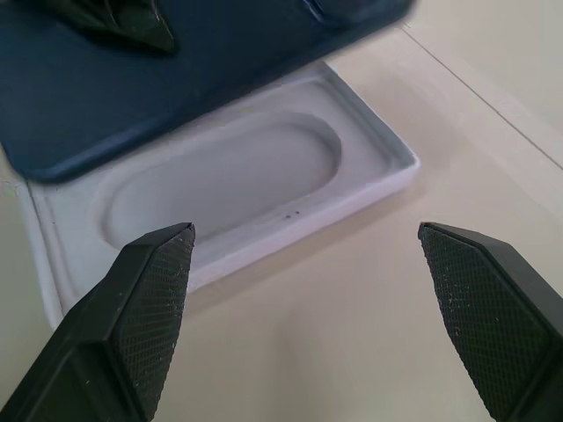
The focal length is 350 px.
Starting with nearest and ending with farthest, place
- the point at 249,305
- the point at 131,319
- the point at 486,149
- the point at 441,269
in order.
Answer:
1. the point at 131,319
2. the point at 441,269
3. the point at 249,305
4. the point at 486,149

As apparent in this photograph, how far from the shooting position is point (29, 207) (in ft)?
0.583

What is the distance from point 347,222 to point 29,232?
0.519 ft

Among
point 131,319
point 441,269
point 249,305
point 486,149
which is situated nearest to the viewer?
point 131,319

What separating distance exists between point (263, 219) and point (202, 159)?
53 mm

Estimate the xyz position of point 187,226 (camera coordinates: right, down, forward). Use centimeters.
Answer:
(-2.5, 0.4, 9.9)

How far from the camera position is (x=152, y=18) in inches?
4.82

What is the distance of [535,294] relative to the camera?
0.204 feet

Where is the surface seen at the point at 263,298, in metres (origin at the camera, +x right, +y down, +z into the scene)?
(-0.006, 0.039, 0.153)

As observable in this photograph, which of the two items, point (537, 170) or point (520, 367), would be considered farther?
point (537, 170)

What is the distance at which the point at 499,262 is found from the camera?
2.76 inches

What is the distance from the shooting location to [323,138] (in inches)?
8.11

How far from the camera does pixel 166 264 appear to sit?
0.079 m

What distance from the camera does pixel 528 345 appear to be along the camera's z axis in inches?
2.35

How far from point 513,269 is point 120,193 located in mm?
175

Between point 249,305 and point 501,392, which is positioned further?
point 249,305

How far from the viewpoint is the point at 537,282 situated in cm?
6.5

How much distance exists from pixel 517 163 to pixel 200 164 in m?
0.185

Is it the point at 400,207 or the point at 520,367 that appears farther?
the point at 400,207

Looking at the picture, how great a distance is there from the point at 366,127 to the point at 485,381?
0.542 feet

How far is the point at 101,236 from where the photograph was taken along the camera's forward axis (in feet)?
0.557

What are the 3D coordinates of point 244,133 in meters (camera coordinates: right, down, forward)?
(-0.020, -0.047, 0.208)

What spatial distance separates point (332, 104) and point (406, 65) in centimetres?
7.3
